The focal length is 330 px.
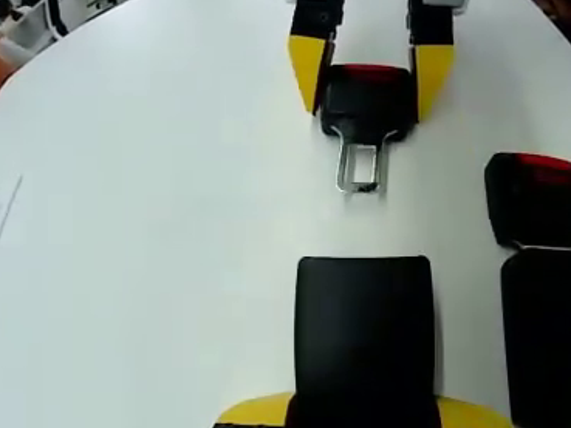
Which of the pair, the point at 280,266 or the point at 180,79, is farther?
the point at 180,79

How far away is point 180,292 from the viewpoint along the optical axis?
0.157 meters

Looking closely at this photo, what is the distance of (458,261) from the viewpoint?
0.134 metres

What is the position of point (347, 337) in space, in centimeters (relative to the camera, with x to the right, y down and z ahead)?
(1.9, 3.9, 9.6)

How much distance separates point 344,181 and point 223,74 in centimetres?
14.5

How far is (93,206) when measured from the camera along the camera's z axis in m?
0.202

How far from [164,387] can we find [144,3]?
0.562 metres

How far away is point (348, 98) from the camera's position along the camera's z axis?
170mm

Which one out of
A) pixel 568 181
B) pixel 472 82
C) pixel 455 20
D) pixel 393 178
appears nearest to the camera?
pixel 568 181

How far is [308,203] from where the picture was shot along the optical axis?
166 mm

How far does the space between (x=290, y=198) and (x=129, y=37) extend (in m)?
0.359

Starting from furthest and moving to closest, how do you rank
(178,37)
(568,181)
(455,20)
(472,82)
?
(178,37), (455,20), (472,82), (568,181)

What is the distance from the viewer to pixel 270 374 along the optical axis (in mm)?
129

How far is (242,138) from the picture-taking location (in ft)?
0.651

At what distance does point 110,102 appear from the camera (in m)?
0.265

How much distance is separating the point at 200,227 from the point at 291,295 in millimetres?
63

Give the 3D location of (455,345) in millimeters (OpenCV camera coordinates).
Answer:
(71, 56, 117)

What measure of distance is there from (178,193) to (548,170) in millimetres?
196

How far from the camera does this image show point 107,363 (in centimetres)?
14.6

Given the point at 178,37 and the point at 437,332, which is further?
the point at 178,37

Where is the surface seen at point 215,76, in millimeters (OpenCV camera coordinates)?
(-59, -108, 241)

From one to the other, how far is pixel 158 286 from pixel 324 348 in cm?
10.2

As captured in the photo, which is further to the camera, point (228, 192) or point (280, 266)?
point (228, 192)
